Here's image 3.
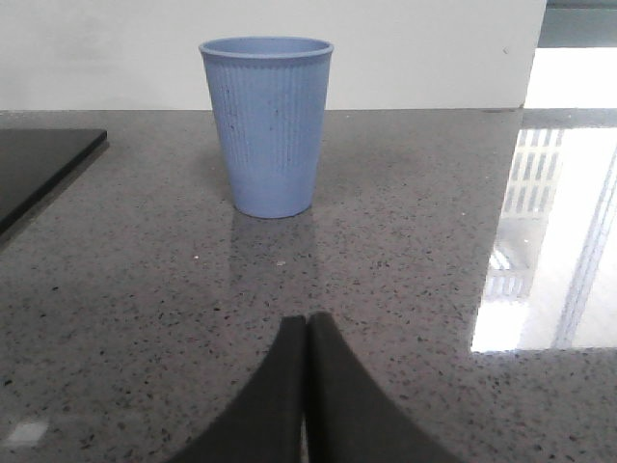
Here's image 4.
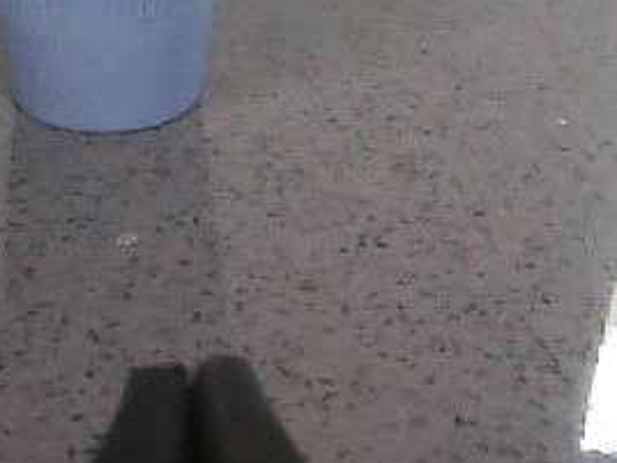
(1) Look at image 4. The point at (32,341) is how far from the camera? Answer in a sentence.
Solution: The camera is 237 millimeters from the point at (32,341).
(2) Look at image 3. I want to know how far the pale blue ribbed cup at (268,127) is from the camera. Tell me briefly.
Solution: Close to 281 millimeters.
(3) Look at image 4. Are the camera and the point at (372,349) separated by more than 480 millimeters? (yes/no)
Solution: No
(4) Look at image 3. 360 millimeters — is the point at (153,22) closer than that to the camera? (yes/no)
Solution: No
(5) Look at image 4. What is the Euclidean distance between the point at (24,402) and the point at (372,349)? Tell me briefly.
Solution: Straight line: 73 millimeters.
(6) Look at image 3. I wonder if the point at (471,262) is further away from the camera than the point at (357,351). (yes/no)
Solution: Yes
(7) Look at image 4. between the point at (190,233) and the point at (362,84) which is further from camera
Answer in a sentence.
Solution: I think the point at (362,84).
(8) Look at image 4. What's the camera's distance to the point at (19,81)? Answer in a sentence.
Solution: It's about 317 millimeters away.
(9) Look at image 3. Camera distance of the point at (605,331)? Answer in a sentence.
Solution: The camera is 229 millimeters from the point at (605,331).
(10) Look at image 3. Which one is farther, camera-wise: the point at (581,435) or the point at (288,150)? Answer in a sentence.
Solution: I think the point at (288,150).
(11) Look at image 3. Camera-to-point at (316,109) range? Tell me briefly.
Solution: Close to 292 millimeters.
